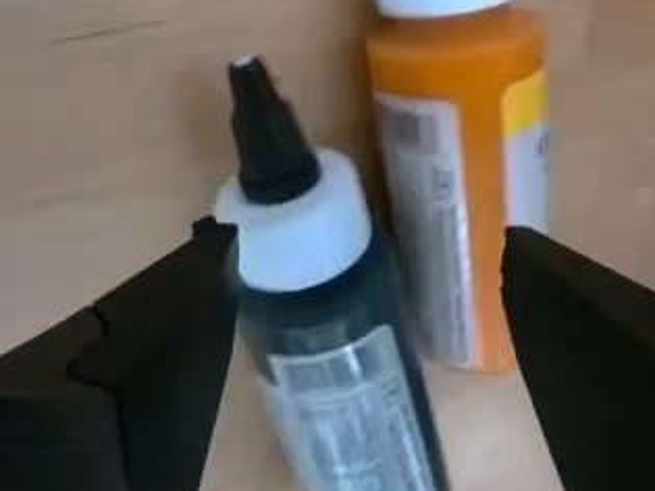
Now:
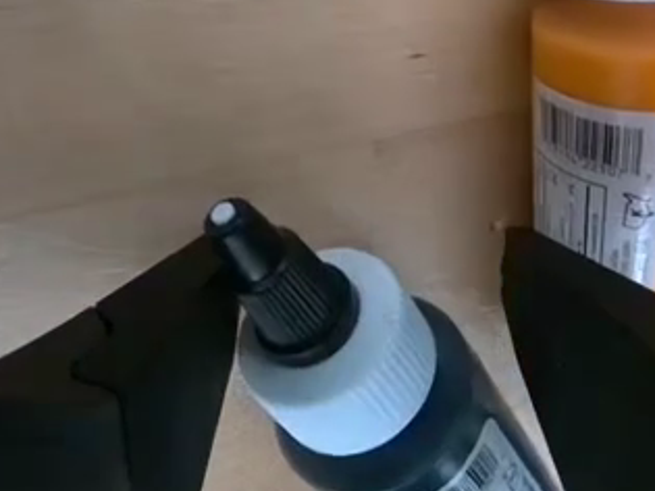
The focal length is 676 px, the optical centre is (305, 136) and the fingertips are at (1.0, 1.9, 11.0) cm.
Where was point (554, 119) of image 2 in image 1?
[384, 116]
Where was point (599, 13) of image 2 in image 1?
[407, 30]
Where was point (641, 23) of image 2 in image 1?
[435, 34]
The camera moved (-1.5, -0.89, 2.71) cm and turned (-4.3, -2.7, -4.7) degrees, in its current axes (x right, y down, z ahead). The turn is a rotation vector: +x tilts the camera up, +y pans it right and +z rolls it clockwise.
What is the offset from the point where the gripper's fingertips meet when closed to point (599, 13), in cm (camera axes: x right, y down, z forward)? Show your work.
In image 1: (407, 30)
Lens distortion: small
With the camera's turn undone = (407, 30) rotated by (4.3, 2.7, 4.7) degrees = (452, -14)
Shift in x = 452 - 599 = -147 px
Pixels from centre = 452 - 305 = 147 px
Depth = (focal length * move right - pixels from centre * move ahead) / shift = (676 * (-1.5) - 147 * 2.71) / (-147) = (-1014 - 398.37) / (-147) = -1412.37 / (-147) = 9.6 cm
Right of the camera = (x - centre x) * depth / focal length = (599 - 305) * 9.6 / 676 = 4.2 cm
Down from the camera = (y - centre y) * depth / focal length = (13 - 136) * 9.6 / 676 = -1.7 cm
Offset = (right, down, depth) - fingertips = (4.2, -1.7, 9.6) - (1.0, 1.9, 11.0) = (3.2, -3.6, -1.4) cm
Between the fingers? no
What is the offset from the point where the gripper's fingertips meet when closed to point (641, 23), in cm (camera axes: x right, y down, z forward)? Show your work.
In image 1: (435, 34)
Lens distortion: small
With the camera's turn undone = (435, 34) rotated by (4.3, 2.7, 4.7) degrees = (481, -7)
Shift in x = 481 - 641 = -160 px
Pixels from centre = 481 - 305 = 176 px
Depth = (focal length * move right - pixels from centre * move ahead) / shift = (676 * (-1.5) - 176 * 2.71) / (-160) = (-1014 - 476.96) / (-160) = -1490.96 / (-160) = 9.3 cm
Right of the camera = (x - centre x) * depth / focal length = (641 - 305) * 9.3 / 676 = 4.6 cm
Down from the camera = (y - centre y) * depth / focal length = (23 - 136) * 9.3 / 676 = -1.6 cm
Offset = (right, down, depth) - fingertips = (4.6, -1.6, 9.3) - (1.0, 1.9, 11.0) = (3.6, -3.5, -1.7) cm
Between the fingers? no
